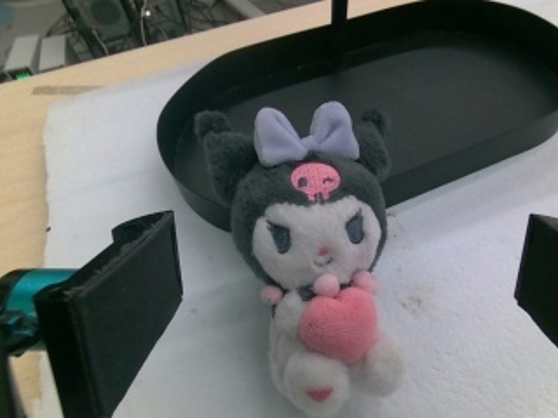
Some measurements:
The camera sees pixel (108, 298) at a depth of 0.067 meters.
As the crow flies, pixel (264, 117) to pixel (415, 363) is 0.127 meters.
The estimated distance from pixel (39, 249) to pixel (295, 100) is 0.198 meters.
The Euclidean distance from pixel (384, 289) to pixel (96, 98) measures 0.268 meters.
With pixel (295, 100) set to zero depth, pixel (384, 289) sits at -0.093 meters.
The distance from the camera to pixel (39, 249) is 0.251 meters.
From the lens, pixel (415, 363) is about 0.165 meters away.
